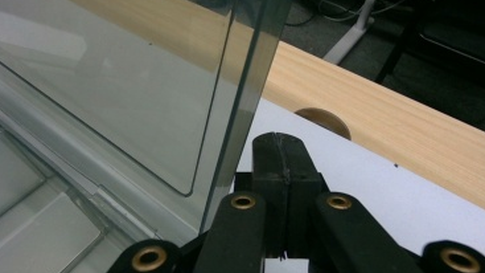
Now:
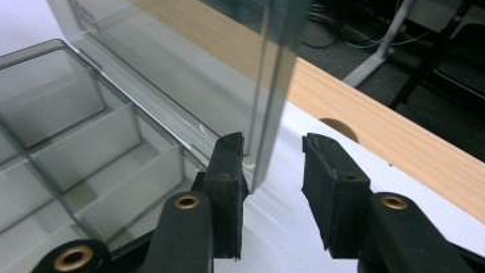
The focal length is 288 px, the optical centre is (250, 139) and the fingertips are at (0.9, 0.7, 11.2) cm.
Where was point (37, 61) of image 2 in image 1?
out of view
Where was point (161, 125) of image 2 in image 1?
[49, 158]
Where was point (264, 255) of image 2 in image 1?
out of view
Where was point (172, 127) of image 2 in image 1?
[72, 159]
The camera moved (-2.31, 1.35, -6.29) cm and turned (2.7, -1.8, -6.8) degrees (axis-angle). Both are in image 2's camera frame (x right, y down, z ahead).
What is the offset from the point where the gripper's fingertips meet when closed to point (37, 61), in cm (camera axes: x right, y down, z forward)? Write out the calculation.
Match in image 1: out of view, so can't triangulate
Estimated depth ≈ 21.8 cm
Right of the camera ≈ -16.3 cm
Down from the camera ≈ -6.0 cm
Offset = (right, down, depth) - fingertips = (-16.3, -6.0, 21.8) - (0.9, 0.7, 11.2) = (-17.2, -6.7, 10.6) cm
Would the fingertips close on that exact spot? no
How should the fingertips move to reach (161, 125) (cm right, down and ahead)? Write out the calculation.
Match in image 1: (49, 158)
Lens distortion: small
With the camera's turn undone = (49, 158) rotated by (-2.7, 1.8, 6.8) degrees = (60, 148)
Parallax in x = 60 - 161 = -101 px
Pixels from centre = 60 - 250 = -190 px
Depth = (focal length * move right - pixels from centre * move ahead) / parallax = (288 * (-2.31) - (-190) * (-6.29)) / (-101) = (-665.28 - 1195.1) / (-101) = -1860.38 / (-101) = 18.4 cm
Right of the camera = (x - centre x) * depth / focal length = (161 - 250) * 18.4 / 288 = -5.7 cm
Down from the camera = (y - centre y) * depth / focal length = (125 - 139) * 18.4 / 288 = -0.9 cm
Offset = (right, down, depth) - fingertips = (-5.7, -0.9, 18.4) - (0.9, 0.7, 11.2) = (-6.6, -1.6, 7.2) cm
Would the fingertips close on that exact spot? no
